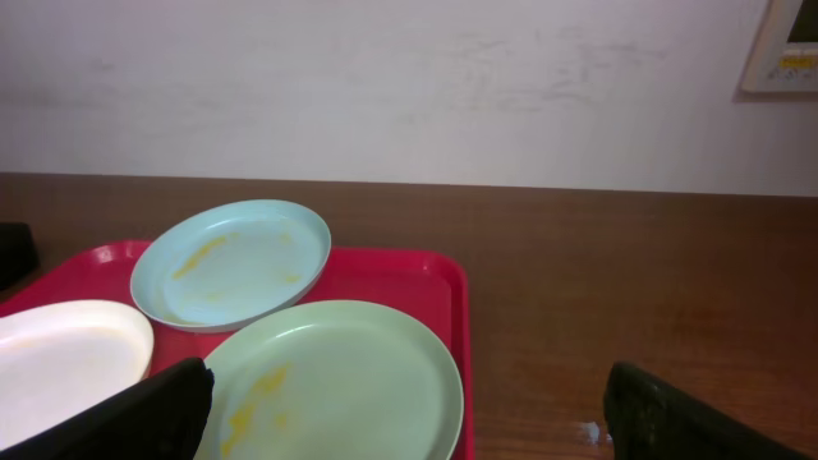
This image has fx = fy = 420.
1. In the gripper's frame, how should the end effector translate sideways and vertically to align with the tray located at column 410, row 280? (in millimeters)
4 mm right / 148 mm down.
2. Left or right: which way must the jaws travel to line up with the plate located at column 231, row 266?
Left.
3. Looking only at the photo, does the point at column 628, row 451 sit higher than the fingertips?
No.
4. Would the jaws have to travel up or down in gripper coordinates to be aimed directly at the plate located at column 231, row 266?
Down.
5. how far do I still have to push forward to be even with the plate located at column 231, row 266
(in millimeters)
296 mm.
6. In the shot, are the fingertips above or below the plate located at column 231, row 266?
Below.
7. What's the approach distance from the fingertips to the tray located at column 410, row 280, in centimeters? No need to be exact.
28 cm.
